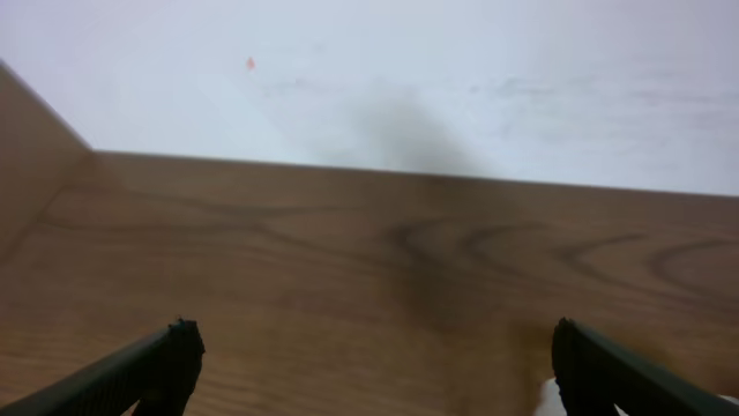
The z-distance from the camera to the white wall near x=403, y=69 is 0.379 meters.
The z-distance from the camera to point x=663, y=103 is 0.355 meters.
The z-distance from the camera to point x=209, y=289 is 0.445 meters.
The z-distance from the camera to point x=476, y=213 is 0.469 meters.
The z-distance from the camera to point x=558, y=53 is 0.335 meters.
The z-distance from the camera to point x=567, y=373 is 0.086 meters.
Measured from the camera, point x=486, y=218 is 0.463 meters away.
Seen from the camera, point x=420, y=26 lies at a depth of 0.338 meters.
